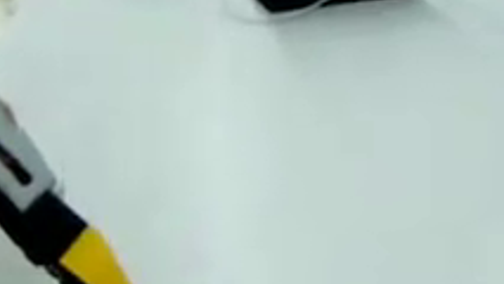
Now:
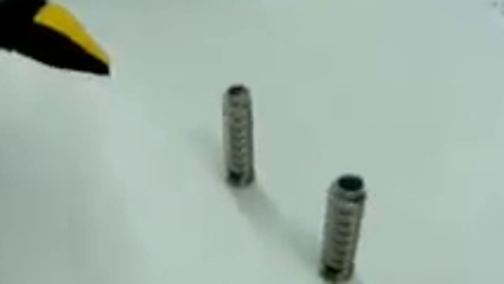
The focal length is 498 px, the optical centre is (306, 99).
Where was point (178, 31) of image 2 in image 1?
[289, 172]
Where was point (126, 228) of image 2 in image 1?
out of view
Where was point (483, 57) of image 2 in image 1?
out of view
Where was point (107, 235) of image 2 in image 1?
out of view
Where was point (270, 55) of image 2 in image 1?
[389, 244]
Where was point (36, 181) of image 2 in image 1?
out of view
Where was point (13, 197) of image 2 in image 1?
out of view
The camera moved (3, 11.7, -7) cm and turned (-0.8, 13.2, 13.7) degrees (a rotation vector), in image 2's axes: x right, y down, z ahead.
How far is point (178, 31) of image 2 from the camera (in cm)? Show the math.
Match in image 1: (289, 172)
Lens distortion: small
Without the rotation = (289, 172) rotated by (0.8, -13.2, -13.7) degrees = (190, 183)
Disparity in y = 183 - 31 = 152 px
Pixels from centre = 183 - 99 = 84 px
Depth = (focal length * move down - pixels from centre * move ahead) / disparity = (498 * 11.7 - 84 * (-7)) / 152 = (5826.6 - (-588)) / 152 = 6414.6 / 152 = 42.2 cm
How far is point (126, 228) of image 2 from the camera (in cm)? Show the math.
Match in image 1: out of view, so can't triangulate
Depth ≈ 23.5 cm
